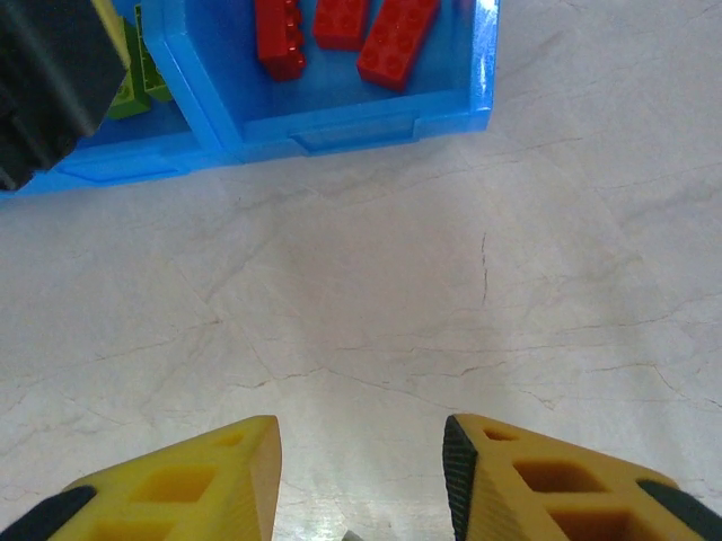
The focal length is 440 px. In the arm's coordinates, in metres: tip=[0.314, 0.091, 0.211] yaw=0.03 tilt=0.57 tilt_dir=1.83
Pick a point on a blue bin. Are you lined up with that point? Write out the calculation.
Blue bin: pixel (229, 115)
Where the gripper would land: (406, 354)
Offset right in the image ≈ -0.089 m
Offset up in the image ≈ 0.135 m
Image right, in the arm's axes = (cos(yaw), sin(yaw)) = (cos(0.03), sin(0.03)) = (1.000, 0.030)
Image up, in the arm's axes = (-sin(yaw), cos(yaw)) = (-0.030, 1.000)
Move = offset right * image right + offset up * image up = -0.089 * (1.000, 0.030) + 0.135 * (-0.030, 1.000) = (-0.093, 0.132) m
New position = tip + move = (0.314, 0.091) + (-0.093, 0.132) = (0.221, 0.223) m
Distance to move = sqrt((-0.093)^2 + 0.132^2) = 0.161 m
Lined up (within 0.02 m)? 0.161 >= 0.02, so no
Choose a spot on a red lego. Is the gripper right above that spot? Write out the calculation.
Red lego: pixel (402, 25)
Where the gripper would land: (406, 354)
Offset right in the image ≈ 0.004 m
Offset up in the image ≈ 0.208 m
Image right, in the arm's axes = (cos(yaw), sin(yaw)) = (cos(0.03), sin(0.03)) = (1.000, 0.030)
Image up, in the arm's axes = (-sin(yaw), cos(yaw)) = (-0.030, 1.000)
Move = offset right * image right + offset up * image up = 0.004 * (1.000, 0.030) + 0.208 * (-0.030, 1.000) = (-0.002, 0.208) m
New position = tip + move = (0.314, 0.091) + (-0.002, 0.208) = (0.312, 0.299) m
Distance to move = sqrt((-0.002)^2 + 0.208^2) = 0.208 m
Lined up (within 0.02 m)? 0.208 >= 0.02, so no
